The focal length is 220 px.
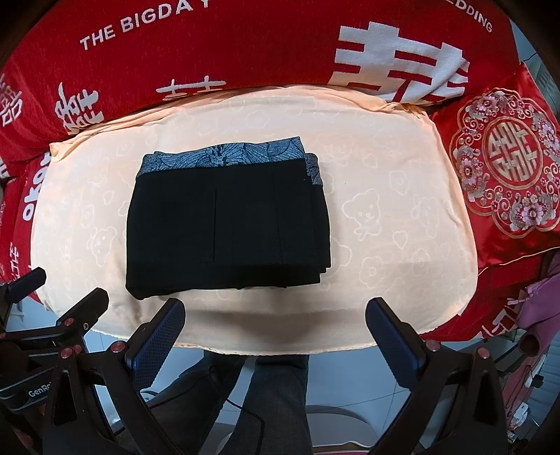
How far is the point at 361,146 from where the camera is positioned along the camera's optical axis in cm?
35.9

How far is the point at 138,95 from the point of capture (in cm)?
32.1

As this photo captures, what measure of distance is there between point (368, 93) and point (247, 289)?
0.48m

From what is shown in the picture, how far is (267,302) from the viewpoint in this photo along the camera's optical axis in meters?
0.32

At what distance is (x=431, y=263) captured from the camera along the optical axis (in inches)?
12.50

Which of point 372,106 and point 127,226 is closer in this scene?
point 127,226

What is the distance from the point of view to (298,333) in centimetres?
31.9

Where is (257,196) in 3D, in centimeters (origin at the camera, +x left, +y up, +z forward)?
(2.1, 5.0, 26.1)

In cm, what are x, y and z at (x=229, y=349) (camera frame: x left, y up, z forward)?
(7.9, -19.5, 33.5)

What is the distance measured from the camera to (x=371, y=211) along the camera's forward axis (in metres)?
0.33

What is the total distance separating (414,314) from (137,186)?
0.51m

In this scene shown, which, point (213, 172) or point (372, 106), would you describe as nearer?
point (213, 172)

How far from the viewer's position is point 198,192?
26.6 centimetres

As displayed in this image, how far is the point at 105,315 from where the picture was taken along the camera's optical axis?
1.073 feet

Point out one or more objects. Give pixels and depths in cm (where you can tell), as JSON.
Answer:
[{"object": "red embroidered cushion", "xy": [504, 158]}, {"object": "red blanket", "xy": [245, 46]}, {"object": "cloth", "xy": [403, 196], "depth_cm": 33.7}, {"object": "pants", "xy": [228, 228], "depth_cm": 25.5}]

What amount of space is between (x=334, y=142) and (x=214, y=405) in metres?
0.60

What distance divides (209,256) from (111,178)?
34.3 centimetres

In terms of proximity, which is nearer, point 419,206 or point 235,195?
point 235,195
